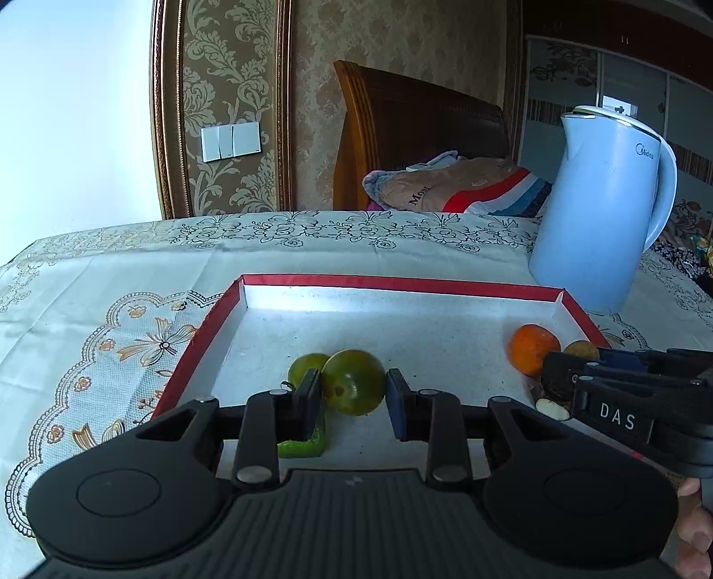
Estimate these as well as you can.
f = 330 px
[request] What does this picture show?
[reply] A black gripper holds a round green item over a white tray with a red rim on a cloth-covered table, with a light blue kettle and a wooden headboard behind it.
[request] Give me the depth of the red-rimmed tray seen at (401, 282). [cm] Round it.
[reply] approximately 29 centimeters
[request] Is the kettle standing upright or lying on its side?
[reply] It is standing upright.
[request] quick check: the orange seen at (533, 349) or the wooden headboard seen at (401, 133) closer to cam?
[reply] the orange
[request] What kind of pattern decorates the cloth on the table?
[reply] It has a floral pattern with lace-like scalloped borders.
[request] How much distance separates the camera from the patterned tablecloth seen at (112, 311)? [cm] Round it.
[reply] approximately 28 centimeters
